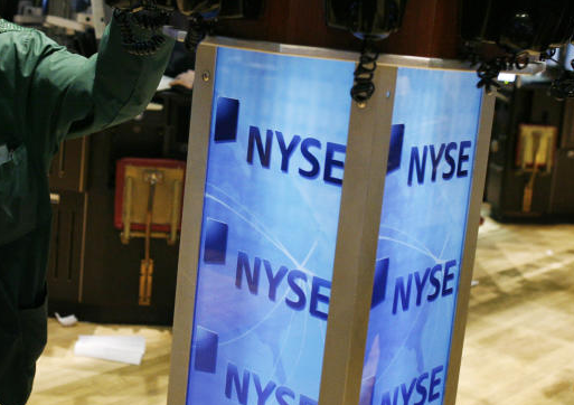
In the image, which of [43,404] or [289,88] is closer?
[289,88]

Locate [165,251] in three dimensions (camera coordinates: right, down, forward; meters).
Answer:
(-0.63, 0.25, 4.33)

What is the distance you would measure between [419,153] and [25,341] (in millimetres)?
955

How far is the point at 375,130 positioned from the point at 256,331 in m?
0.46

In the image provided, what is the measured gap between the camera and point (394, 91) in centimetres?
137

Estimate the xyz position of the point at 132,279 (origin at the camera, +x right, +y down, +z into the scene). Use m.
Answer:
(-0.80, 0.39, 4.33)

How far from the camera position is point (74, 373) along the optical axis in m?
3.74

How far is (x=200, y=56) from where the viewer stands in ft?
5.04

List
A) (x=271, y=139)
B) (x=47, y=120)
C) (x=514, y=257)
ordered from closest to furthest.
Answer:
(x=271, y=139)
(x=47, y=120)
(x=514, y=257)

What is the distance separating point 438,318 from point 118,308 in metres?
2.96

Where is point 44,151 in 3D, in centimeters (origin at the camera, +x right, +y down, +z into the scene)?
(-52, -11, 179)

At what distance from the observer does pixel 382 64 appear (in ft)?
4.44

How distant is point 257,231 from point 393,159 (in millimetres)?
286

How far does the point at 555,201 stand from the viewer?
7567 millimetres

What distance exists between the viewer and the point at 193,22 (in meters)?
1.46

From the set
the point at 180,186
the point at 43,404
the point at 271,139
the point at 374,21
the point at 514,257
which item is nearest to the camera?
the point at 374,21

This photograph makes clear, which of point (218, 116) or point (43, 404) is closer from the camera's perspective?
point (218, 116)

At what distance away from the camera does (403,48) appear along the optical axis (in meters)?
1.40

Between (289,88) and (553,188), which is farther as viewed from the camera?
(553,188)

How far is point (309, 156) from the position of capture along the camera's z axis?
4.77 feet

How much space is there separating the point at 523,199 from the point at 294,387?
6.17 meters

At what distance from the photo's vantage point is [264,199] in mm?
1521

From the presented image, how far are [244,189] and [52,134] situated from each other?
0.52 m
